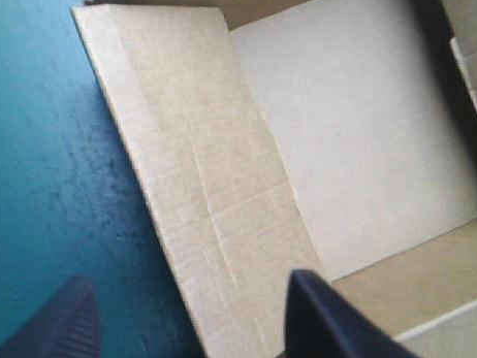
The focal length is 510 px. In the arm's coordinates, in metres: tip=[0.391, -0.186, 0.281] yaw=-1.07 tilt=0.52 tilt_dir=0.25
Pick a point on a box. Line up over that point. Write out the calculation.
Box: at (305, 127)
Where the gripper would land: (146, 273)
Gap right in the picture ≈ 0.105 m
Gap up in the picture ≈ 0.092 m
Picture right, in the arm's axes = (cos(yaw), sin(yaw)) = (cos(-1.07), sin(-1.07)) = (0.480, -0.877)
Picture up, in the arm's axes = (-sin(yaw), cos(yaw)) = (0.877, 0.480)
Move = gap right × picture right + gap up × picture up = 0.105 × (0.480, -0.877) + 0.092 × (0.877, 0.480) = (0.131, -0.048) m
New position = tip + move = (0.391, -0.186) + (0.131, -0.048) = (0.522, -0.234) m
Distance to move = √(0.131² + (-0.048)²) = 0.140 m
Lined up before the move (within 0.02 m)? 0.140 ≥ 0.02, so no
